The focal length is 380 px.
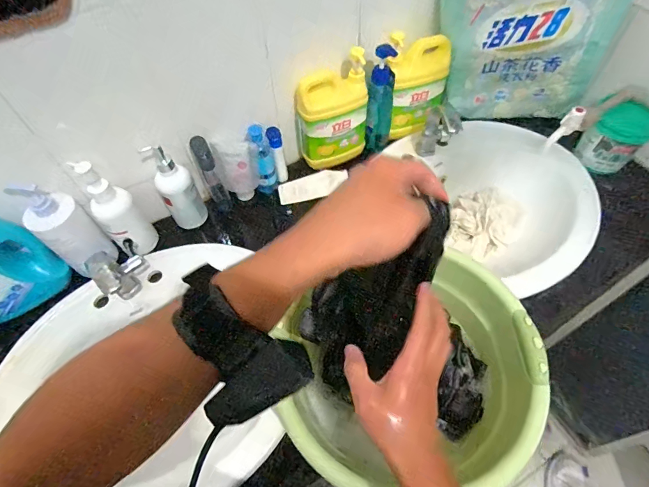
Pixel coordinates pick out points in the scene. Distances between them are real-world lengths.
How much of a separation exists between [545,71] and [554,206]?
29.5 centimetres

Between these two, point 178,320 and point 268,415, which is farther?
point 268,415

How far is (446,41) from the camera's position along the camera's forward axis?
2.534 feet

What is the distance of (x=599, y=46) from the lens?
75.8cm

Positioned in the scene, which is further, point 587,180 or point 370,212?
point 587,180

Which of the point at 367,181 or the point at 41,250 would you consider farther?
the point at 41,250

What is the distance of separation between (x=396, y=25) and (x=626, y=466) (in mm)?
1394

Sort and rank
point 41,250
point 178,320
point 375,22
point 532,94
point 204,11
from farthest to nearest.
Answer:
point 532,94 → point 375,22 → point 41,250 → point 204,11 → point 178,320

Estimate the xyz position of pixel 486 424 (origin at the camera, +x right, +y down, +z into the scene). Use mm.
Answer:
(228, 254, 529)

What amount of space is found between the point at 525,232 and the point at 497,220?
0.214 ft

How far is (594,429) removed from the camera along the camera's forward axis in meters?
1.110

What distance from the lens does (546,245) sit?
782 millimetres

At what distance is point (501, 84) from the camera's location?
2.835 feet

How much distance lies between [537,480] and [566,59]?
118.9cm

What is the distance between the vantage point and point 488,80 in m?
0.855

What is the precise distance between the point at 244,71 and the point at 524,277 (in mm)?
633

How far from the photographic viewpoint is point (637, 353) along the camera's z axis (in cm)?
101.7

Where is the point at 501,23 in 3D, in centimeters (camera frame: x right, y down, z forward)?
(35.8, -44.3, 75.9)

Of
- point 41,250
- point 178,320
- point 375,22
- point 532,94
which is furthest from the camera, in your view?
point 532,94

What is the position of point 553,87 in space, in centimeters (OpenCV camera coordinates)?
(52.1, -35.4, 85.6)

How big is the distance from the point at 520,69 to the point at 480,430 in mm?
745

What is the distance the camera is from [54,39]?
1.672 ft

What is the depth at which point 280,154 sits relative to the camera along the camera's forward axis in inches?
31.57
